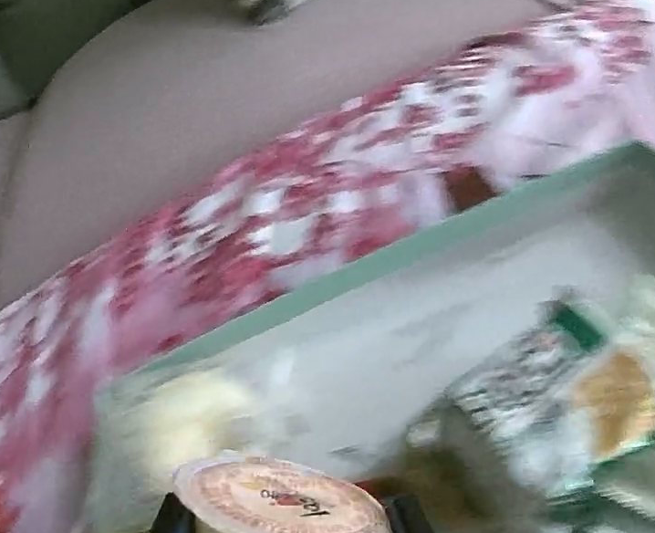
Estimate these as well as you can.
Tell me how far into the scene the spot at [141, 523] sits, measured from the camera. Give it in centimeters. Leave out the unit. 19.0
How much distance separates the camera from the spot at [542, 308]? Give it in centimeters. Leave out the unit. 22.8
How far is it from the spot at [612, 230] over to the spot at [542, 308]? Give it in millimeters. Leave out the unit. 57
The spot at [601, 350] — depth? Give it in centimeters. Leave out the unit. 15.7
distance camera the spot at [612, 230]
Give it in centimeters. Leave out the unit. 24.0
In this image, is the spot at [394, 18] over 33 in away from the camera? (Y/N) N
